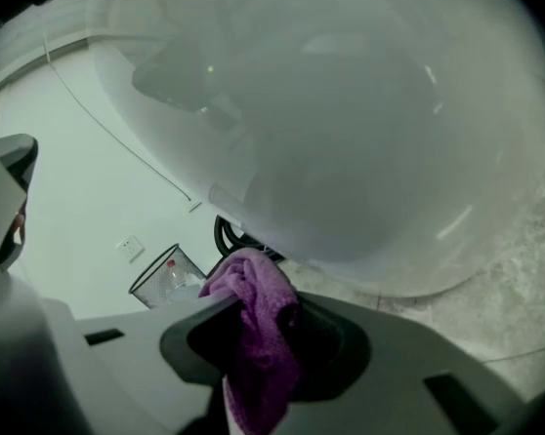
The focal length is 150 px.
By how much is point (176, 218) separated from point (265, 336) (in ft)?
2.21

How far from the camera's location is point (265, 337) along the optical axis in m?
0.07

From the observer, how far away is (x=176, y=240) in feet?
1.85

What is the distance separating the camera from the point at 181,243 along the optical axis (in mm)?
570

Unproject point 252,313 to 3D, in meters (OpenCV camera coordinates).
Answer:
(-0.012, 0.060, 0.082)

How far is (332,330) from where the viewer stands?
5.7 centimetres

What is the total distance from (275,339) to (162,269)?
0.59m

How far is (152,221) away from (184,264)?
0.785 feet

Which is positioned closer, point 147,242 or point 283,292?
point 283,292

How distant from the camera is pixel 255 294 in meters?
0.09

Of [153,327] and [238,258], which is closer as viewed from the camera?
[153,327]

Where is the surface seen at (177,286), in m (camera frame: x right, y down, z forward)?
(-0.350, 0.256, 0.456)

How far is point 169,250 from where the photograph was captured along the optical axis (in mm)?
516

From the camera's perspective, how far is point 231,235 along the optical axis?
0.63 meters

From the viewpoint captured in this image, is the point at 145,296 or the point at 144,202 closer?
the point at 145,296

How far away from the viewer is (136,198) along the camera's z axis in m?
0.50
